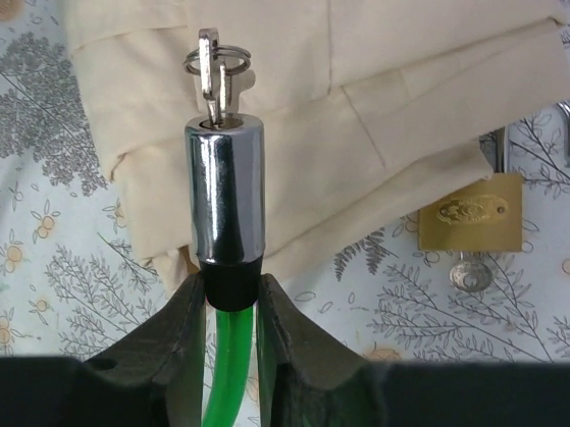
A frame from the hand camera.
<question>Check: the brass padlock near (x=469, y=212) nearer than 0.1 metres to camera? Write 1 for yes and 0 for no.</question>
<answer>0</answer>
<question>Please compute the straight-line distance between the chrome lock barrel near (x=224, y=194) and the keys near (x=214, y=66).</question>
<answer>Straight line: 0.04 metres.</answer>
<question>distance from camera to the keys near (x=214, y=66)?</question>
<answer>I'd estimate 0.13 metres.</answer>
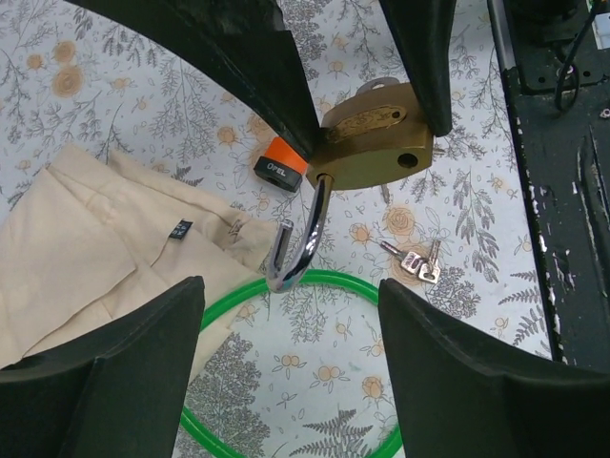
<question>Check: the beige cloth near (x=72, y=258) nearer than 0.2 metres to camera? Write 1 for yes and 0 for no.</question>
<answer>0</answer>
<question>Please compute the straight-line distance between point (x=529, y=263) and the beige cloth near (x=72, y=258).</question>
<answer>Straight line: 0.41 metres.</answer>
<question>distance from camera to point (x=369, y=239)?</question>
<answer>I'd estimate 0.39 metres.</answer>
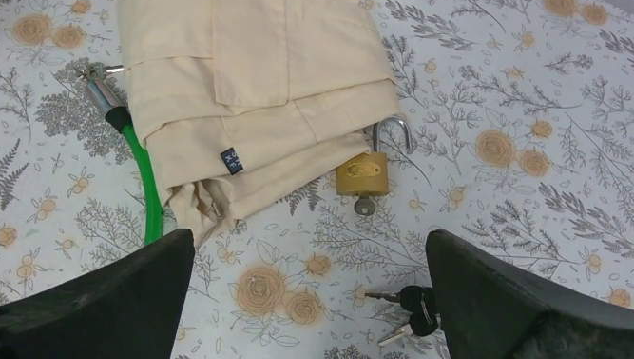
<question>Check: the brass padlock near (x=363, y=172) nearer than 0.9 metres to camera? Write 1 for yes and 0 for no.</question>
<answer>1</answer>
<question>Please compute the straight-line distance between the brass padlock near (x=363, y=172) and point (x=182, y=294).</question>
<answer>Straight line: 0.26 metres.</answer>
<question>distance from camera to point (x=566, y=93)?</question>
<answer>I'd estimate 0.43 metres.</answer>
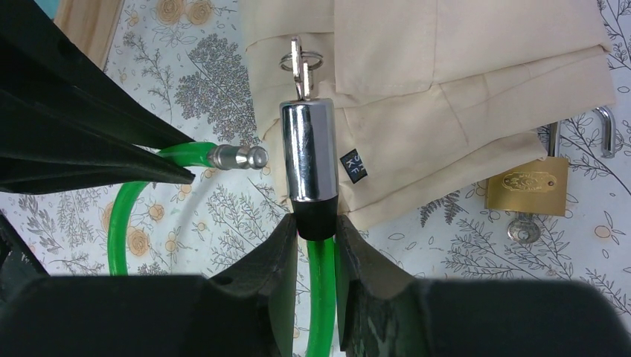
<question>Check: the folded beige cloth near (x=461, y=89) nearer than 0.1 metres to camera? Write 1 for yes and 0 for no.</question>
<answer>0</answer>
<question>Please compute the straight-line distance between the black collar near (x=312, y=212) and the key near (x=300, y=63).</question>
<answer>Straight line: 0.06 metres.</answer>
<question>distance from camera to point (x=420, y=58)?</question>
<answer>I'd estimate 0.21 metres.</answer>
